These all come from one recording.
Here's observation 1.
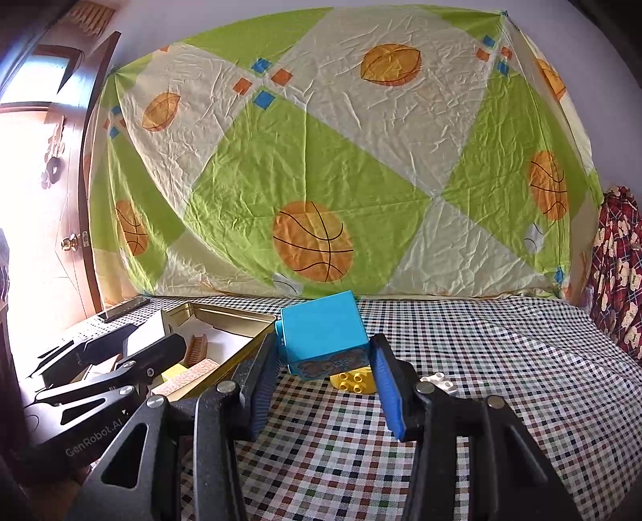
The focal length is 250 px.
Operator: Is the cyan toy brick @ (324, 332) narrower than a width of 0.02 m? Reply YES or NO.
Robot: NO
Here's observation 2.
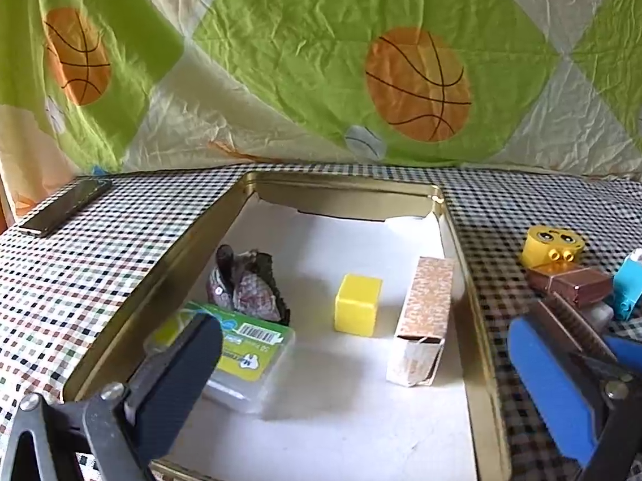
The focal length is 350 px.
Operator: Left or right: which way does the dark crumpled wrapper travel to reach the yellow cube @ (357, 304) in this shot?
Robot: right
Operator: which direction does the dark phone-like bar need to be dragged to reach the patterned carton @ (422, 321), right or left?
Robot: right
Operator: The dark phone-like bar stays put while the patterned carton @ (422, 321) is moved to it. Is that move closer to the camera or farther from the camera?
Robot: farther
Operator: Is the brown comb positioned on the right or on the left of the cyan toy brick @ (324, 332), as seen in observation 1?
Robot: left
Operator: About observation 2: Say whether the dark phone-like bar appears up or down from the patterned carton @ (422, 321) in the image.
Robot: up
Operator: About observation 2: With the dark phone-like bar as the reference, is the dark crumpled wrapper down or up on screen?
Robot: down
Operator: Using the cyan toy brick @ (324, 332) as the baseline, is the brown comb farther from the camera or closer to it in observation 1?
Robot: farther
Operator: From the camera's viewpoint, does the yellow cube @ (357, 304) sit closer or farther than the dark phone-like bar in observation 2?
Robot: closer
